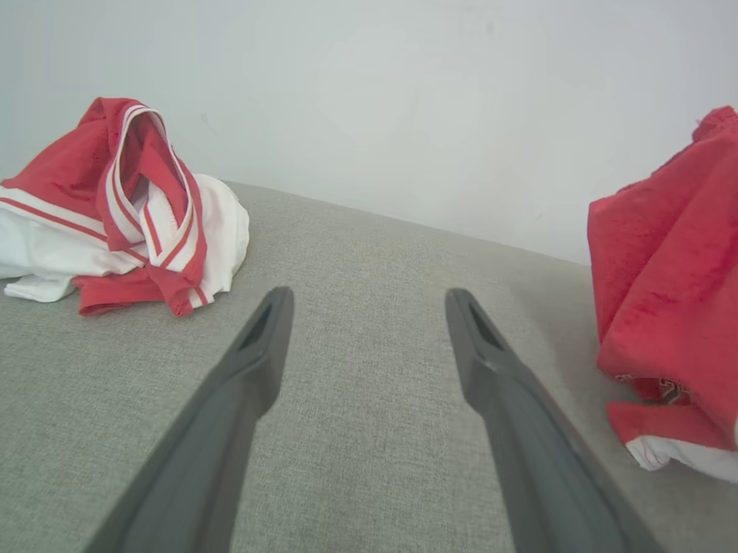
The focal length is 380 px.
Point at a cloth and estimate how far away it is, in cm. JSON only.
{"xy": [95, 219], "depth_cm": 25.9}
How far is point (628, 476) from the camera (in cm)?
21.9
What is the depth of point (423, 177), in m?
0.64
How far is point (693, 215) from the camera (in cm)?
21.4
